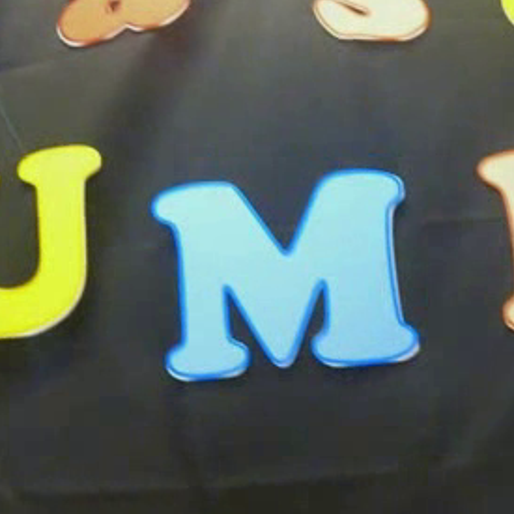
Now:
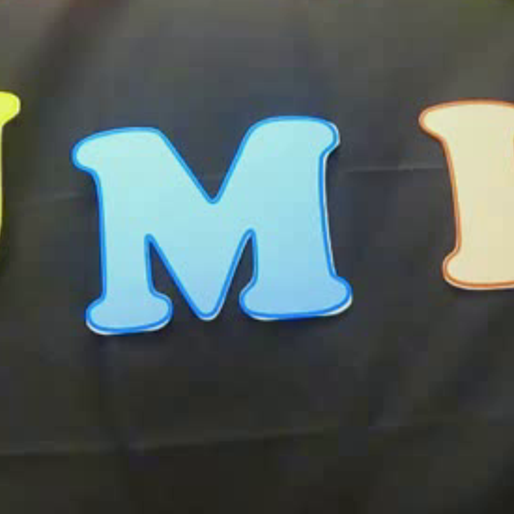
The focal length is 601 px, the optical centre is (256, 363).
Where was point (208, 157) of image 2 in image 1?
[280, 210]
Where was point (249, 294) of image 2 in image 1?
[322, 342]
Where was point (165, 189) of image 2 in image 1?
[241, 241]
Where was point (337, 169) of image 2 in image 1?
[403, 220]
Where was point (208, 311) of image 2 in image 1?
[283, 358]
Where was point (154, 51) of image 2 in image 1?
[224, 106]
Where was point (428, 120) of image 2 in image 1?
[487, 170]
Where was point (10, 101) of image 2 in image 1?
[90, 155]
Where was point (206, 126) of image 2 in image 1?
[277, 179]
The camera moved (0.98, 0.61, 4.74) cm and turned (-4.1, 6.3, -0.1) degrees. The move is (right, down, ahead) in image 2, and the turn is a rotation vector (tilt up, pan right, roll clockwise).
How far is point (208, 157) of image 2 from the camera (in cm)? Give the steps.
Match in image 1: (280, 210)
Lens distortion: too large to triangulate
Estimated depth ≈ 73.3 cm
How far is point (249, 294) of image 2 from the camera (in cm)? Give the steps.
Match in image 1: (322, 342)
Lens distortion: too large to triangulate
Estimated depth ≈ 74.4 cm
